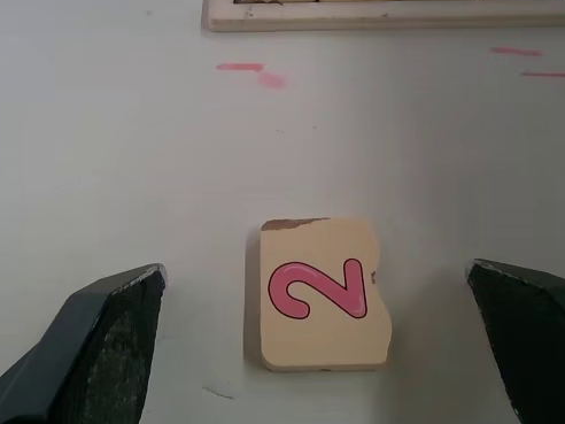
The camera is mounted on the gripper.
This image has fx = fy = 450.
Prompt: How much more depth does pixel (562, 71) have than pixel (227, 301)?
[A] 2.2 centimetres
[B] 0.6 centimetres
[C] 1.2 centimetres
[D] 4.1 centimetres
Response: D

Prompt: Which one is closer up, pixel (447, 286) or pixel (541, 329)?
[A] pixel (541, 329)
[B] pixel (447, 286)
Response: A

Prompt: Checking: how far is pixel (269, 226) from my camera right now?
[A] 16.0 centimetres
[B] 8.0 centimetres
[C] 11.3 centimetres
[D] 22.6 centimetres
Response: C

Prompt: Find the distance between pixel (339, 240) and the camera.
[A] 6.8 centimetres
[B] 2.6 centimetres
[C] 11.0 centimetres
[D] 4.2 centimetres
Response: C

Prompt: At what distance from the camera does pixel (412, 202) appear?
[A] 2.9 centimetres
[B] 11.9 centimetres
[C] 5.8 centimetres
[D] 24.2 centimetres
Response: B

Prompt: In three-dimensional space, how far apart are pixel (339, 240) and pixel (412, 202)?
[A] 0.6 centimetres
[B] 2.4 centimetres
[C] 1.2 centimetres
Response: B

